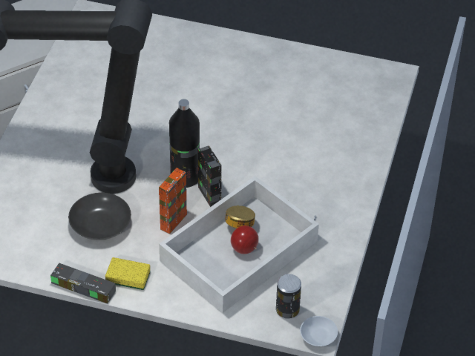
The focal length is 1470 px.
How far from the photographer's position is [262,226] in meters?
4.268

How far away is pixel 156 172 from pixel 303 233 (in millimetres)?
531

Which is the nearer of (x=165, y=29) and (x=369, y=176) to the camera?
(x=369, y=176)

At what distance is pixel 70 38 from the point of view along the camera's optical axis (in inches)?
155.90

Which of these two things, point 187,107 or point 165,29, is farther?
point 165,29

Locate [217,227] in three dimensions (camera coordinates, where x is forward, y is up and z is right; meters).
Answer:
(4.264, -0.144, -0.057)

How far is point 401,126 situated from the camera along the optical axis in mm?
4562

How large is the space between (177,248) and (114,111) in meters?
0.429

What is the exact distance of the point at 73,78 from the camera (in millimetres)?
4690

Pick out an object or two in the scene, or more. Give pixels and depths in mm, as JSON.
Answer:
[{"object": "box", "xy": [173, 200], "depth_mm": 4168}, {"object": "can", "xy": [240, 216], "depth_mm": 4200}]

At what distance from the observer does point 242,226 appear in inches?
164.03

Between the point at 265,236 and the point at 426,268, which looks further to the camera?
the point at 426,268

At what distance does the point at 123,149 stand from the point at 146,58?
61.1 cm

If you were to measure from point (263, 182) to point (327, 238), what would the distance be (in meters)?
0.252

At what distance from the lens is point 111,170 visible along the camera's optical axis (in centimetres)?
431.5

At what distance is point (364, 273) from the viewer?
17.158 ft

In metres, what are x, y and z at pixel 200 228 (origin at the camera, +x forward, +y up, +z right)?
(4.220, -0.144, -0.106)

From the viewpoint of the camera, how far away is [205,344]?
5.007 metres
